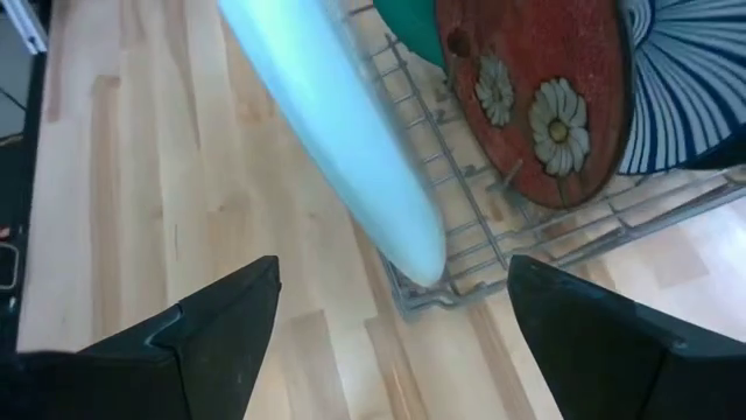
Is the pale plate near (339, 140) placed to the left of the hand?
yes

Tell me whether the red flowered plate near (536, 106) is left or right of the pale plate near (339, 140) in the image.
right

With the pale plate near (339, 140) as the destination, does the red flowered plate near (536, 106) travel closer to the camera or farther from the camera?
closer

